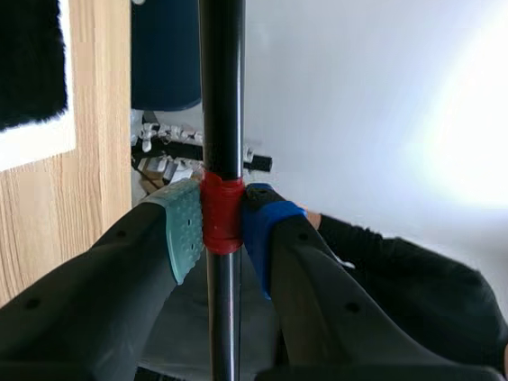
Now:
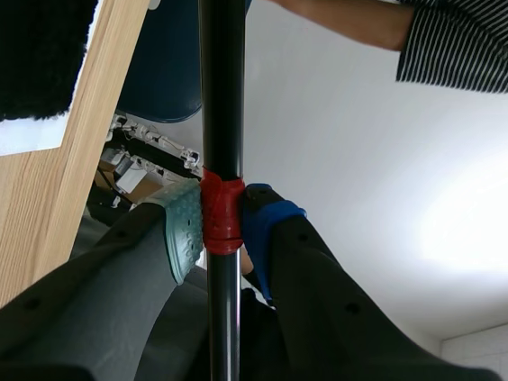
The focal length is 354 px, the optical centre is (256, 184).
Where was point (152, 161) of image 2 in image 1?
[194, 158]
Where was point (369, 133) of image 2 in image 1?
[401, 67]
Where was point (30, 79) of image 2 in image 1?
[17, 84]
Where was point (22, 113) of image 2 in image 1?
[22, 119]
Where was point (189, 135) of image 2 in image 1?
hidden
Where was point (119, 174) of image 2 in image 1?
[168, 179]
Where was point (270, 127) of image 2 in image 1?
[297, 91]
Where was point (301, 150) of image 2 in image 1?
[334, 106]
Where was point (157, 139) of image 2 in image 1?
[192, 136]
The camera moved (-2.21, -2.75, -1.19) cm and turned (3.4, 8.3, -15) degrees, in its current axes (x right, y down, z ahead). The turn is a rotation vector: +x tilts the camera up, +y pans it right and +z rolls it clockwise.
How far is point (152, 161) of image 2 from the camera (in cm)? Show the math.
Match in image 1: (194, 158)
Lens distortion: small
With the camera's turn undone = (194, 158) rotated by (-3.4, -8.3, 15) degrees = (147, 156)
Disparity in x = 147 - 152 = -5 px, too small to triangulate
Depth ~ 204.3 cm
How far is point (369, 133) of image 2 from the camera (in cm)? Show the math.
Match in image 1: (401, 67)
Lens distortion: small
With the camera's turn undone = (401, 67) rotated by (-3.4, -8.3, 15) degrees = (364, 127)
Disparity in y = 127 - 133 = -6 px, too small to triangulate
Depth ~ 148.7 cm
